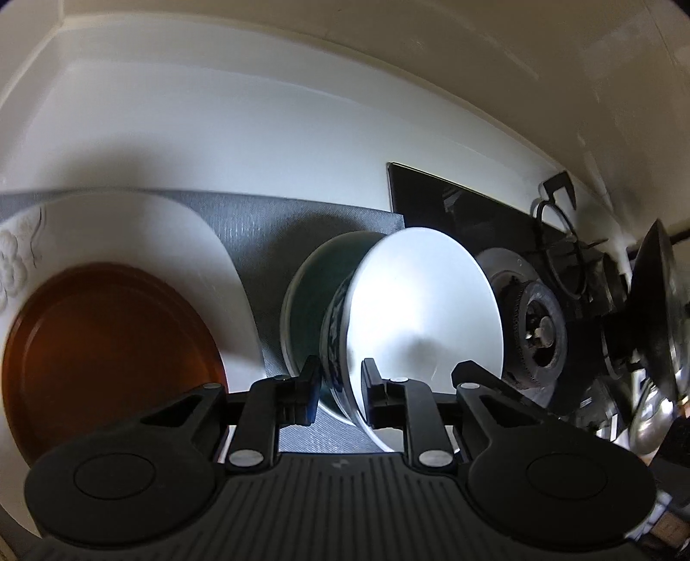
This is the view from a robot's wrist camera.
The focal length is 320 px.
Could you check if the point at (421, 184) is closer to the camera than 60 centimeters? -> Yes.
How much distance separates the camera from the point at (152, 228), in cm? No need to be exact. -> 16 centimeters.
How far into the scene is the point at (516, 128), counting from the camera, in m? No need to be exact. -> 0.35 meters.
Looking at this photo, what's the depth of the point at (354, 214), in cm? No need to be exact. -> 26 centimeters.
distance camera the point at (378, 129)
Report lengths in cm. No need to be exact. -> 31 centimeters.
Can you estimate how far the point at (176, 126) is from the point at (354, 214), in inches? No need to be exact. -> 7 inches.
